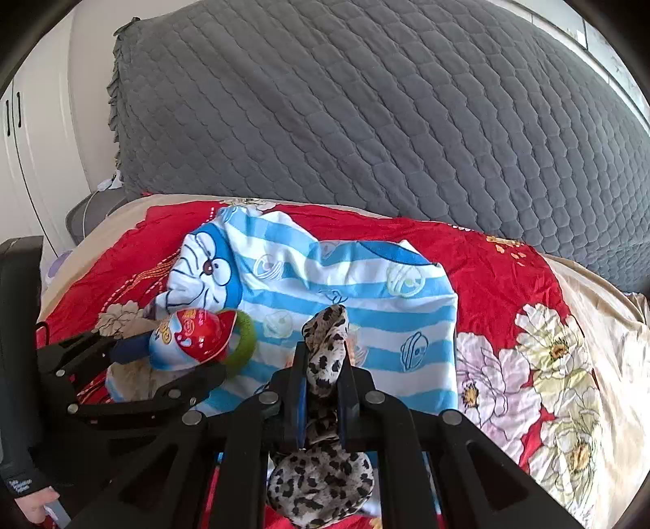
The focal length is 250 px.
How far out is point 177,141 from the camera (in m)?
0.446

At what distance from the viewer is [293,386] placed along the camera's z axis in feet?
0.268

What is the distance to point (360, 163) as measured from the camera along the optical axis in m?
0.427

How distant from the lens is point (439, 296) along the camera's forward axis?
0.746 feet

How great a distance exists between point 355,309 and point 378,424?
20.6cm

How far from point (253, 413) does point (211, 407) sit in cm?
17.4

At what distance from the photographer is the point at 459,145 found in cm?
36.2

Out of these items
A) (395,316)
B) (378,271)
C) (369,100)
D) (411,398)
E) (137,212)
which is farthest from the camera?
(137,212)

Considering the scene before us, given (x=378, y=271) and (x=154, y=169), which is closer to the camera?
(x=378, y=271)

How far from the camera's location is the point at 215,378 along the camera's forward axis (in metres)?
0.139

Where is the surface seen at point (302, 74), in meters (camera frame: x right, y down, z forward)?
(-0.038, -0.387, 0.340)

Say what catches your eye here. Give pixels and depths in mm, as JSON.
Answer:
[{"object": "blue striped cartoon cloth", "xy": [357, 285], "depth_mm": 247}, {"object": "leopard-spot scrunchie", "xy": [325, 358], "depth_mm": 96}, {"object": "red flowery bed cover", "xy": [499, 276], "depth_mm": 291}]

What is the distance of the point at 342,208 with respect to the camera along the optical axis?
47.4 cm

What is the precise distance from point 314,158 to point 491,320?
40.7 centimetres

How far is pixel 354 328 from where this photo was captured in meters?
0.258

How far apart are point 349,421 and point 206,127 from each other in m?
0.588

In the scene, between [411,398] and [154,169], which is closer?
[411,398]

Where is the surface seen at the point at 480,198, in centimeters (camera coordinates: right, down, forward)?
(31.5, -17.2, 40.7)
